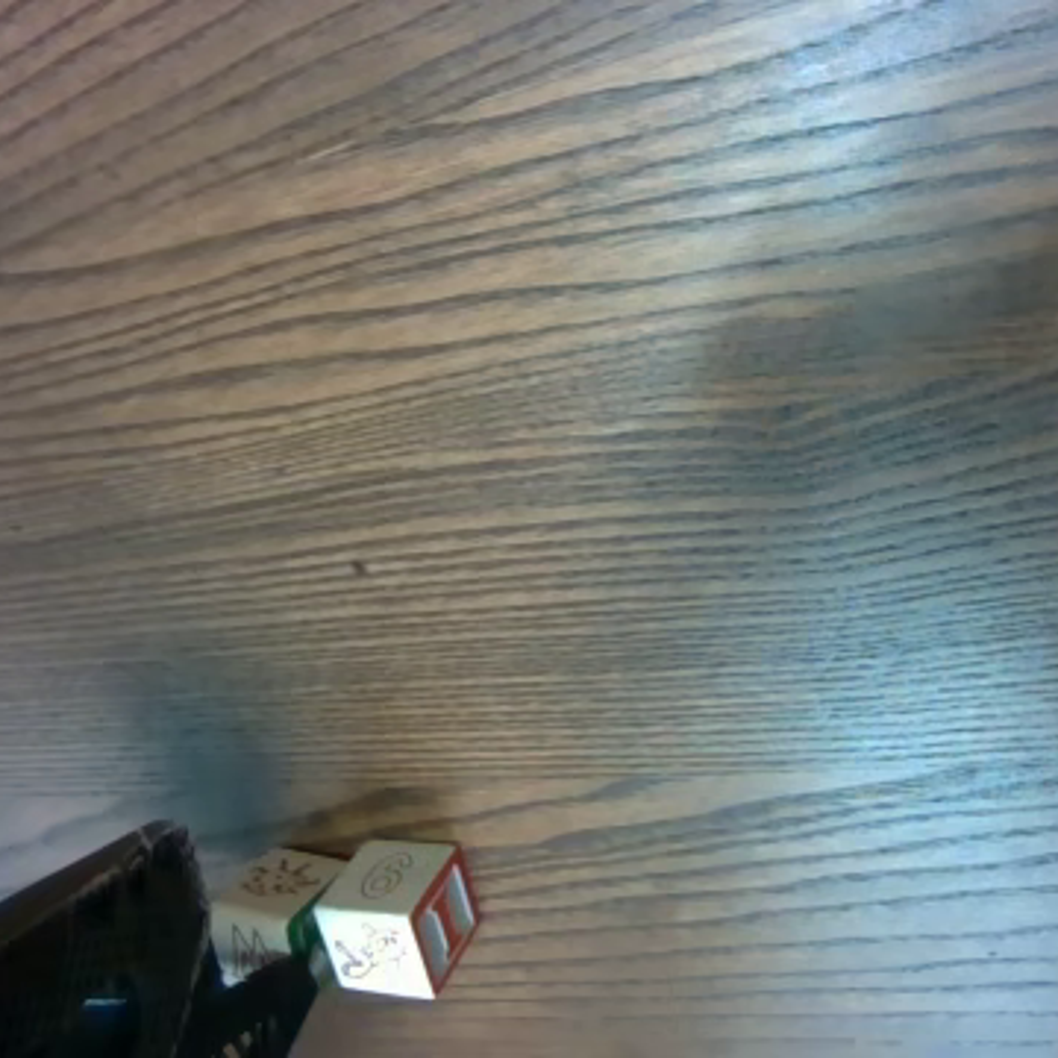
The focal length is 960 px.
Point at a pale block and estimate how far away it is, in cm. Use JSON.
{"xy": [395, 915], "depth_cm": 25.0}
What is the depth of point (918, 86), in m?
0.168
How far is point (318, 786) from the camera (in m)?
0.282
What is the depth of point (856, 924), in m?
0.246
